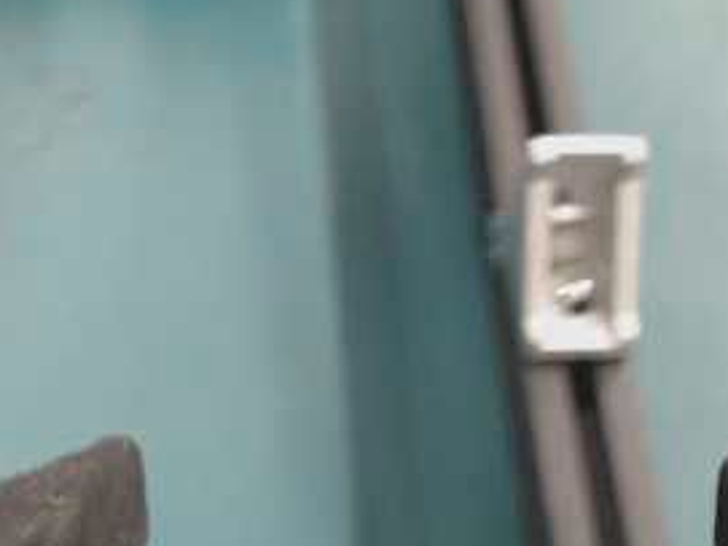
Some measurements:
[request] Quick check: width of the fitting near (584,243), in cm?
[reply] 2.1 cm
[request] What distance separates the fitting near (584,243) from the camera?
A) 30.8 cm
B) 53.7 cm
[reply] A) 30.8 cm
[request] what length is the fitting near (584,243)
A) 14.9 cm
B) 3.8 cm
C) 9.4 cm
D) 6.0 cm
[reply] B) 3.8 cm
